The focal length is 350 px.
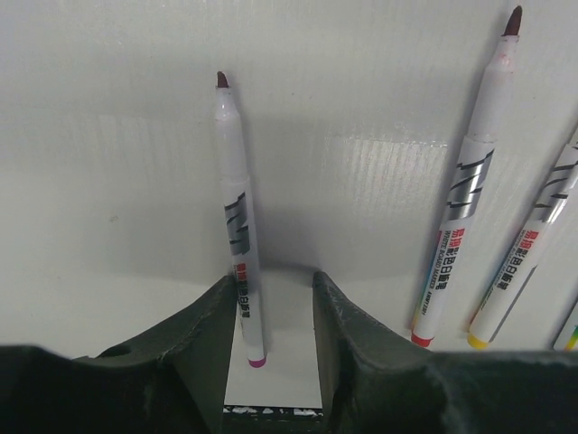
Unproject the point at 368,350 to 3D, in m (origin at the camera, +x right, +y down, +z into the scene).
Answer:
(0.015, 0.026, 0.070)

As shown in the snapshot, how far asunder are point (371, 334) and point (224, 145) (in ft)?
0.241

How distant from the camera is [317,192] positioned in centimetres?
12.6

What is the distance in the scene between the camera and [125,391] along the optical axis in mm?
48

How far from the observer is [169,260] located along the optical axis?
0.143 m

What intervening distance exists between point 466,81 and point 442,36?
1.6cm

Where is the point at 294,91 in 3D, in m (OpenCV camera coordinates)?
(0.000, -0.039, 0.107)

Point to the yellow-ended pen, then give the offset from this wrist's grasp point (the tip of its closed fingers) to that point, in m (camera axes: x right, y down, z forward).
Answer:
(528, 262), offset (0.100, -0.008, -0.013)

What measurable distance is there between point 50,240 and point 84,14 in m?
0.086

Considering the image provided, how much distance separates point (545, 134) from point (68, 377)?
0.462ft

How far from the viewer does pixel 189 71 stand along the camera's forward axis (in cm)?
10.3

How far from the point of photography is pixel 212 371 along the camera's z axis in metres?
0.098

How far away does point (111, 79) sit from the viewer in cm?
10.4

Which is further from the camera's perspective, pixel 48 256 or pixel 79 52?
pixel 48 256

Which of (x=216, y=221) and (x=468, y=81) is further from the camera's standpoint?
(x=216, y=221)

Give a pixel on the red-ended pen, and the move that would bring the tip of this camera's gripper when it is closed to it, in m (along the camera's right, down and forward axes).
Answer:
(462, 193), offset (0.066, -0.034, -0.028)

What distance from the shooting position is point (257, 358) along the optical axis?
17.1 centimetres

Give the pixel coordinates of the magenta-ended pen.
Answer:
[237, 217]

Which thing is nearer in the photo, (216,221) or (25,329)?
(216,221)

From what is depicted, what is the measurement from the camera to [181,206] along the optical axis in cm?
12.9
